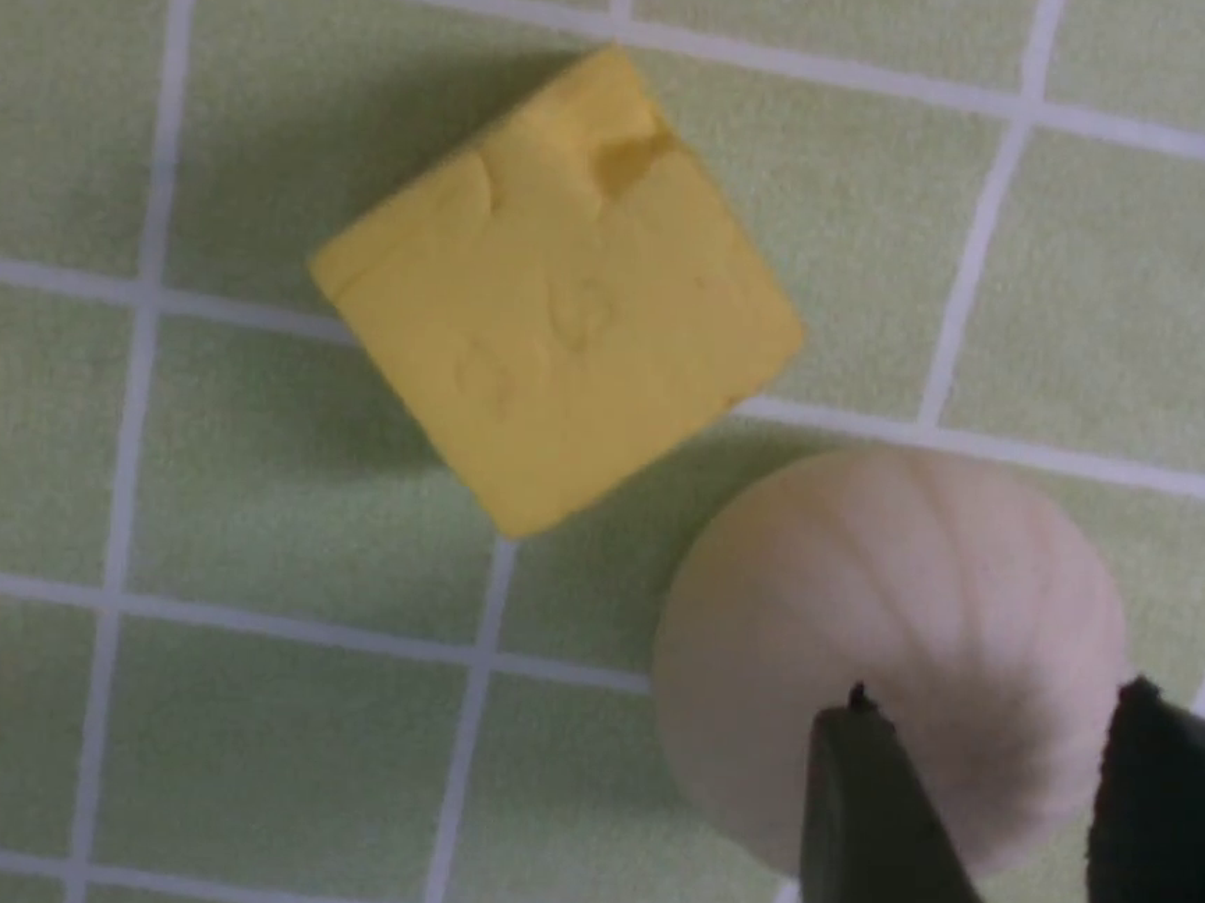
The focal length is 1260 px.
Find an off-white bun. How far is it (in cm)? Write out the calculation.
Pixel: (893, 570)
Endpoints: (655, 661), (1126, 661)
Apparent span = 1126 − 655 = 471 px
Physical span ≈ 5.0 cm
Distance = focal length × physical span ÷ apparent span = 1260 × 5.0 ÷ 471 = 13.4 cm
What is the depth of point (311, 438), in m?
0.16
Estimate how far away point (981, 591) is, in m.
0.13
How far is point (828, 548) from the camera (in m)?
0.13
